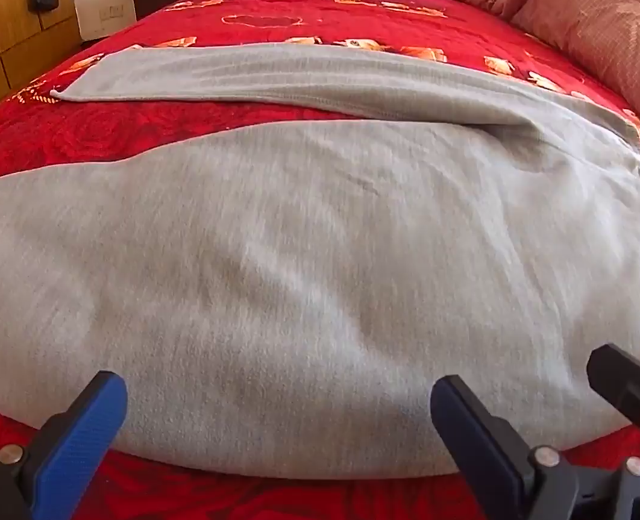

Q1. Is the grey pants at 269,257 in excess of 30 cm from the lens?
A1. No

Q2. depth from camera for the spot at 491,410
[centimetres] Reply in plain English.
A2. The camera is 11.6 cm from the spot at 491,410.

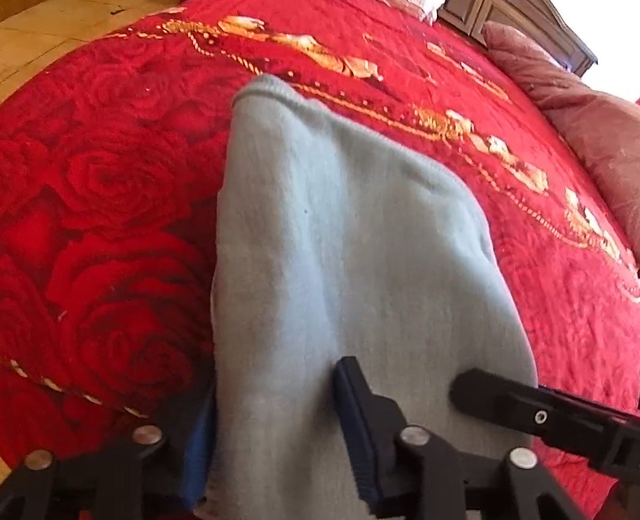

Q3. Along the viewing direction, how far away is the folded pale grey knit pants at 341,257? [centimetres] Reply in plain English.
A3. About 13.6 cm.

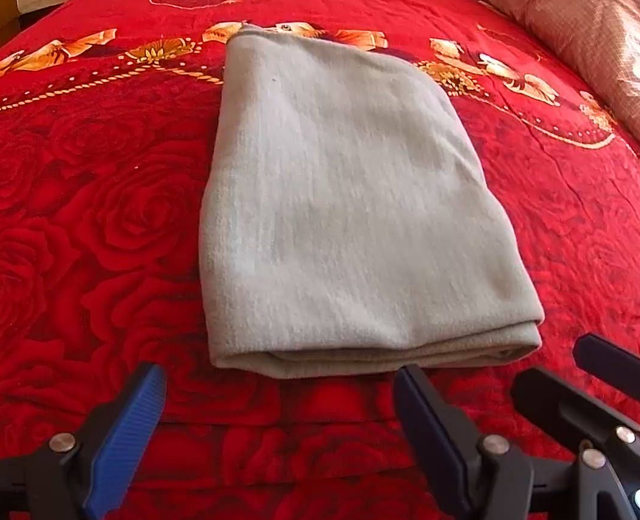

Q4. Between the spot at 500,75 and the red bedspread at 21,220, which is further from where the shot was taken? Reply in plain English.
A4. The spot at 500,75 is the farther one.

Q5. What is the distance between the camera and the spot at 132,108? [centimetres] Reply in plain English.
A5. 22.6 cm from the camera.

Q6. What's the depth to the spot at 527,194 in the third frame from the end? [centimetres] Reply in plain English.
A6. The spot at 527,194 in the third frame from the end sits about 19.0 cm away.

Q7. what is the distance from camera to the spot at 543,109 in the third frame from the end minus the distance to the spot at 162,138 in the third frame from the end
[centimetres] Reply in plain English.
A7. The spot at 543,109 in the third frame from the end sits 7.5 cm further back.

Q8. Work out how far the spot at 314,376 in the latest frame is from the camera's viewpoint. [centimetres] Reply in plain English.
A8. 13.5 cm or so.

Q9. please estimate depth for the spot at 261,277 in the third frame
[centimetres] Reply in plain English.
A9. Estimated at 12.1 cm.

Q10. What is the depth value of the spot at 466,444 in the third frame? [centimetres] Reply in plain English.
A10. Depth: 7.5 cm.

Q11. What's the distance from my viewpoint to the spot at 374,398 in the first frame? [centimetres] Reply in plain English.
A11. Depth: 11.6 cm.

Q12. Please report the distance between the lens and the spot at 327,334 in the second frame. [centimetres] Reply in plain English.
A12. Approximately 11.7 cm.

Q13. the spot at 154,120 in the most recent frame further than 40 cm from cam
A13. No

